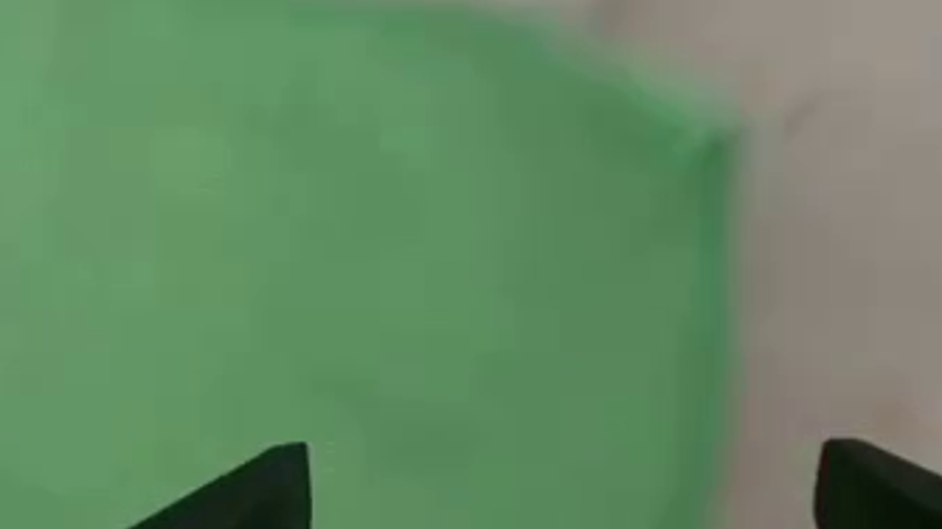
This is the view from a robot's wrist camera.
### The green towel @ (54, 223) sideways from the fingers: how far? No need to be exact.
Left: 11 cm

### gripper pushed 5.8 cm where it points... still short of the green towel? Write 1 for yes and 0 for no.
1

